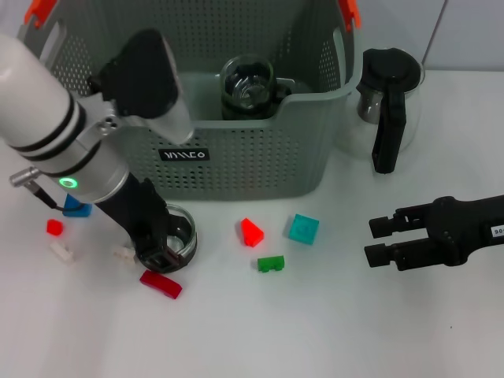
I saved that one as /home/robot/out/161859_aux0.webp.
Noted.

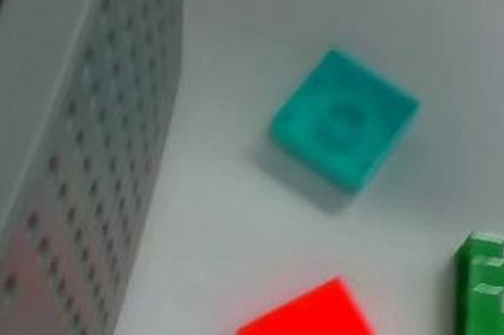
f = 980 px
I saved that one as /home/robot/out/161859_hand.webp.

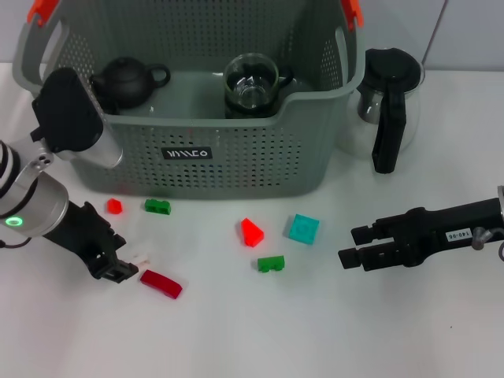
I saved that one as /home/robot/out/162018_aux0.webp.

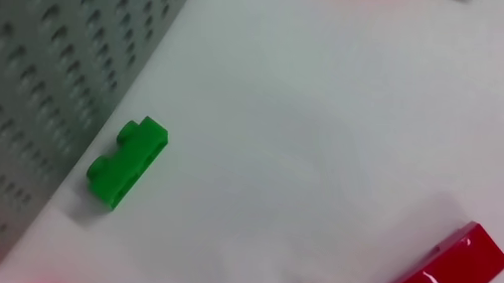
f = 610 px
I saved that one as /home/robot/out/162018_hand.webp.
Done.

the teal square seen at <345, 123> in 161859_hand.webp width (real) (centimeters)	3.3
